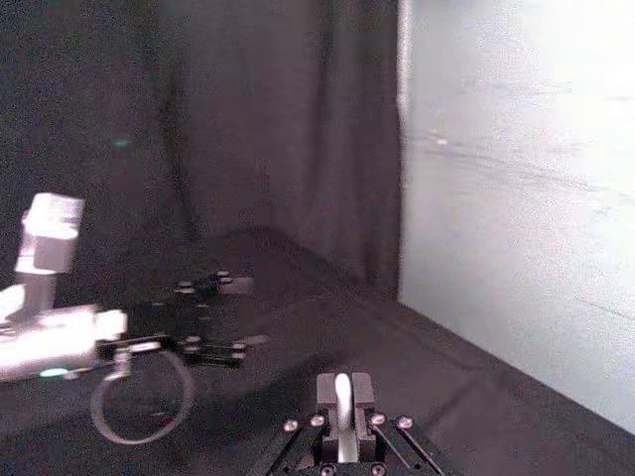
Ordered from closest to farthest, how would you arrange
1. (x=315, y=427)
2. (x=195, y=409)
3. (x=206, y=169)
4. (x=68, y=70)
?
(x=315, y=427)
(x=195, y=409)
(x=68, y=70)
(x=206, y=169)

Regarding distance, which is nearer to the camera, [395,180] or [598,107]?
[598,107]

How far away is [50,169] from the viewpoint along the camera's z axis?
661 millimetres

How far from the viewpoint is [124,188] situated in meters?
0.730

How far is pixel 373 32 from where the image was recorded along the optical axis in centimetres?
77.5

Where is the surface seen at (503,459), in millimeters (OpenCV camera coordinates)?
(173, 206, 359)

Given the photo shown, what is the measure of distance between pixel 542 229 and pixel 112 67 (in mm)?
791

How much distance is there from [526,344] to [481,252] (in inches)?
8.05

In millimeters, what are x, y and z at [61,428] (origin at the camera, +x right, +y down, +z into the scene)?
(-274, 204, 414)

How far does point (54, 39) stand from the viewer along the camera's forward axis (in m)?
0.600

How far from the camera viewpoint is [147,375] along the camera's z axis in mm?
476

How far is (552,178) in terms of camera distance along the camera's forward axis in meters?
0.652

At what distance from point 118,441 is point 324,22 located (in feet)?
2.503

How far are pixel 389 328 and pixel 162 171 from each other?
52.5cm

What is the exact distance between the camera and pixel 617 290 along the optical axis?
2.046 feet

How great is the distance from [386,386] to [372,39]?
0.661 m

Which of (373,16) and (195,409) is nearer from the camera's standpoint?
(195,409)

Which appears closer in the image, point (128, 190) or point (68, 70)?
point (68, 70)

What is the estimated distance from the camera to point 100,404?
0.436m

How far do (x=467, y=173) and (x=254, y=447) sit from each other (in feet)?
2.079

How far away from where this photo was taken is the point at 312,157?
2.861 feet

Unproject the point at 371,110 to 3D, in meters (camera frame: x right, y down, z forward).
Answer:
(0.117, -0.274, 0.836)

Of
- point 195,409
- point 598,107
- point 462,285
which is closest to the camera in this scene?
point 195,409
